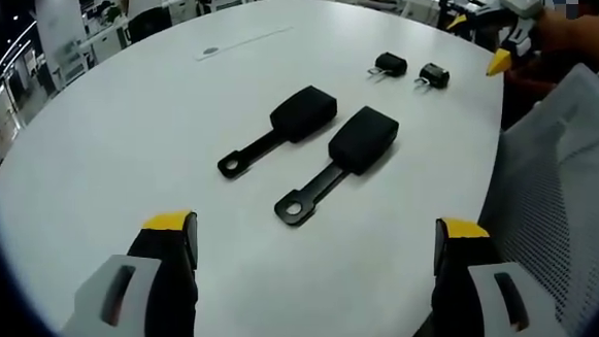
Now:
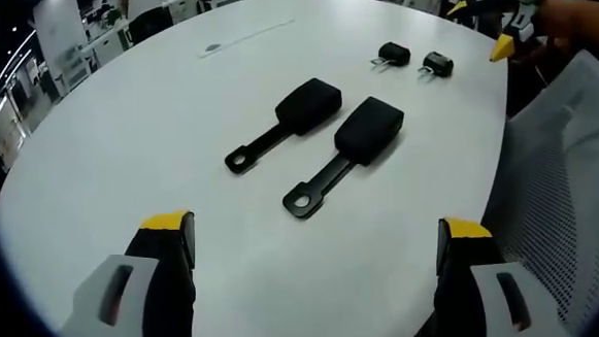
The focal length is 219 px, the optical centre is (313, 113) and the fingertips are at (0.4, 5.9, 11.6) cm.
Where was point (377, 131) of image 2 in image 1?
[371, 141]
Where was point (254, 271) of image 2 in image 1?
[245, 275]
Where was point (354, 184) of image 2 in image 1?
[347, 193]
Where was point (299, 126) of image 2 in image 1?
[293, 133]
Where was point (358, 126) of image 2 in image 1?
[352, 135]
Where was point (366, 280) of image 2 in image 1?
[357, 286]
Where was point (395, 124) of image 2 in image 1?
[389, 134]
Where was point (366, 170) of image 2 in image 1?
[359, 179]
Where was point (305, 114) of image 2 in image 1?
[300, 122]
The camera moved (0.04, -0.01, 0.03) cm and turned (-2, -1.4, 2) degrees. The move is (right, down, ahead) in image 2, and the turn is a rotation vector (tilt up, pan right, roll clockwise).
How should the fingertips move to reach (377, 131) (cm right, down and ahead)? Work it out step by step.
In image 1: (371, 141)
Lens distortion: small
With the camera's turn undone = (371, 141) rotated by (2, 1.4, -2) degrees = (377, 131)
Disparity in x = 377 - 377 = 0 px, too small to triangulate
Depth by eye ≈ 20.8 cm
Right of the camera ≈ 6.3 cm
Down from the camera ≈ 1.8 cm
Offset = (right, down, depth) - fingertips = (6.3, 1.8, 20.8) - (0.4, 5.9, 11.6) = (5.9, -4.1, 9.2) cm
Between the fingers? no
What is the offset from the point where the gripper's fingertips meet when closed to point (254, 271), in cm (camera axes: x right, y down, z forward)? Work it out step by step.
In image 1: (245, 275)
Lens distortion: too large to triangulate
Depth by eye ≈ 13.3 cm
Right of the camera ≈ -4.6 cm
Down from the camera ≈ 12.3 cm
Offset = (right, down, depth) - fingertips = (-4.6, 12.3, 13.3) - (0.4, 5.9, 11.6) = (-5.0, 6.4, 1.7) cm
Between the fingers? no
